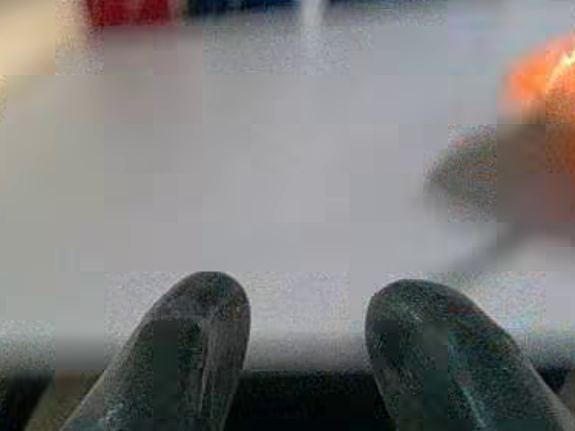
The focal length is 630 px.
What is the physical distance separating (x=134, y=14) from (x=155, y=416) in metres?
0.97

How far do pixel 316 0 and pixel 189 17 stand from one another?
0.21 meters

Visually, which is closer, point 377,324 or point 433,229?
point 377,324

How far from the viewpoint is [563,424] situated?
0.06 metres

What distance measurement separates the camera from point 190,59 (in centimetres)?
75.3

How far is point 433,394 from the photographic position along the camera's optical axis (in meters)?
0.07

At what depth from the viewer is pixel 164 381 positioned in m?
0.07

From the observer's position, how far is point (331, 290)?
0.30m

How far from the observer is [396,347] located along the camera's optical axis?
87 mm

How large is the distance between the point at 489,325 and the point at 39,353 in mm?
258

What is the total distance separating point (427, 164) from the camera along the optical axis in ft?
1.31

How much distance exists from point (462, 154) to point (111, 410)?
1.230 feet

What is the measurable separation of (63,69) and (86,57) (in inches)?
1.84

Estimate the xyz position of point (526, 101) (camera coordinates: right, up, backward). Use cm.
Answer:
(13.0, 6.1, -34.4)

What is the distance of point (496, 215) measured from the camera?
1.118ft

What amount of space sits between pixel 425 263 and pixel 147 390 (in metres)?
0.26

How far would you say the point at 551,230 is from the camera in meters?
0.32

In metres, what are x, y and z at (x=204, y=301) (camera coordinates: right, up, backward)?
(-0.011, -0.012, -0.084)

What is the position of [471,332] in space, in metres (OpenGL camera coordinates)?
(0.022, -0.014, -0.075)
